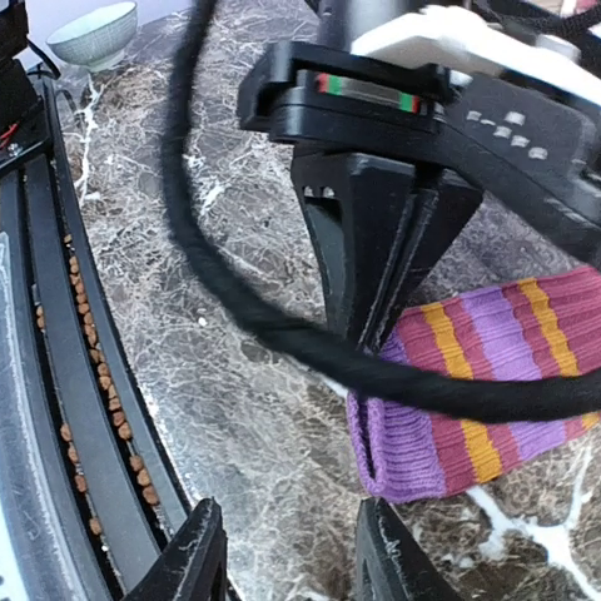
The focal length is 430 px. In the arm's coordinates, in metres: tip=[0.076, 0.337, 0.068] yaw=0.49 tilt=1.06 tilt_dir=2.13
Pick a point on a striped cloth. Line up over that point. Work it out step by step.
Striped cloth: at (567, 324)
Going straight down, the gripper lands at: (311, 535)
Offset right in the picture ~ 0.120 m
Offset up in the picture ~ 0.076 m
Picture right, in the arm's axes = (cos(yaw), sin(yaw)) = (cos(0.49), sin(0.49)) = (0.882, 0.471)
Picture up, in the arm's axes = (-sin(yaw), cos(yaw)) = (-0.471, 0.882)
Move = offset right * picture right + offset up * picture up = 0.120 * (0.882, 0.471) + 0.076 * (-0.471, 0.882) = (0.070, 0.124) m
Goal = tip + move = (0.076, 0.337) + (0.070, 0.124) = (0.146, 0.461) m
Length of the move = sqrt(0.070**2 + 0.124**2) = 0.142 m
Lined up before the move (within 0.02 m)? 0.142 >= 0.02, so no
